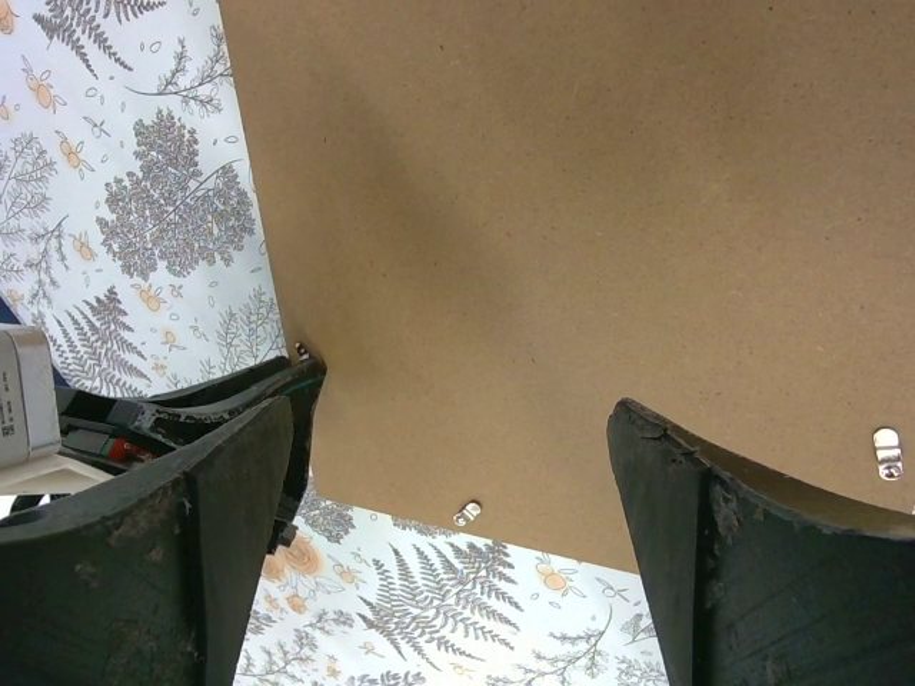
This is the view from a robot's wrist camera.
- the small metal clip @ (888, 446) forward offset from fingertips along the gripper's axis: 24mm.
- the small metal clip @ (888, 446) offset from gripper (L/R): Right 173mm.
